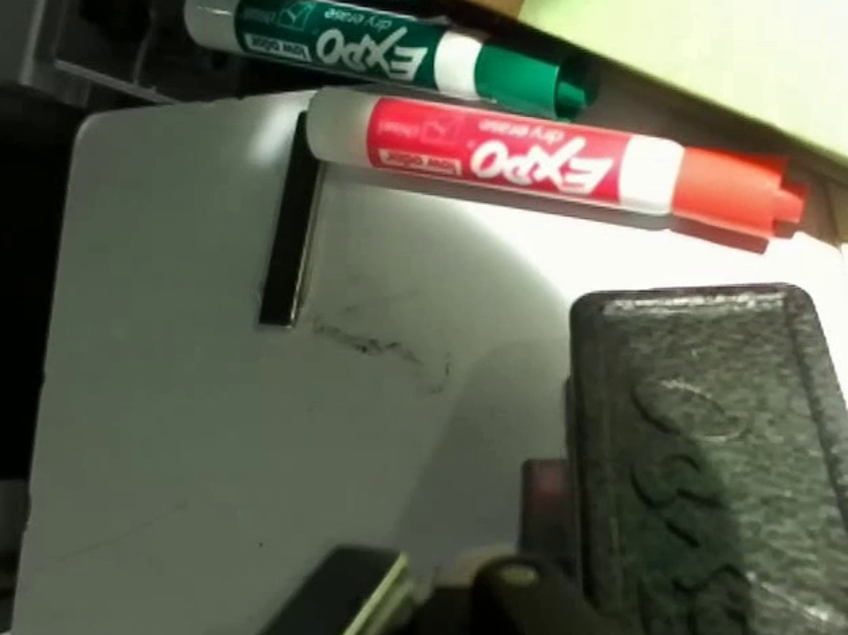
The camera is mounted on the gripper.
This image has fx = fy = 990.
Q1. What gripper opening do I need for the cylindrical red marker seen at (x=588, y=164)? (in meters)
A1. 0.016 meters

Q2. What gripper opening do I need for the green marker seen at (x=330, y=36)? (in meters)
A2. 0.016 meters

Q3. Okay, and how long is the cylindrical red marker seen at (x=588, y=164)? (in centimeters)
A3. 12.3 centimeters

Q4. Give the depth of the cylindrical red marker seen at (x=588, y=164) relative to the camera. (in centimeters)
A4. 22.1 centimeters

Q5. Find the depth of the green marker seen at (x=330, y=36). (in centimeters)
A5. 25.0 centimeters

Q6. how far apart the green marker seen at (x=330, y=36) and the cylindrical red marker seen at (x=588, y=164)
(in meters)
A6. 0.081 meters

